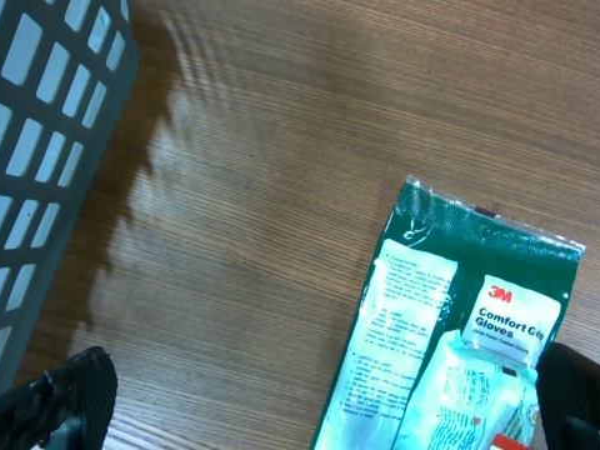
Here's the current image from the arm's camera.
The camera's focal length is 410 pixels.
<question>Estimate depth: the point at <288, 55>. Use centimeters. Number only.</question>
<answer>29.1</answer>
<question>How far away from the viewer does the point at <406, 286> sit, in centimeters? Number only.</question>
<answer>26.6</answer>
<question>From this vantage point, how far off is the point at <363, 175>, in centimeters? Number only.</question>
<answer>28.4</answer>
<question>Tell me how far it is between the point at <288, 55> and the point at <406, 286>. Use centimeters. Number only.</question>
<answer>18.2</answer>
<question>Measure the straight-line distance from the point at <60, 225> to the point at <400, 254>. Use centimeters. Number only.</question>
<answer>21.7</answer>
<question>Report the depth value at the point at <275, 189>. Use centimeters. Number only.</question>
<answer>28.5</answer>
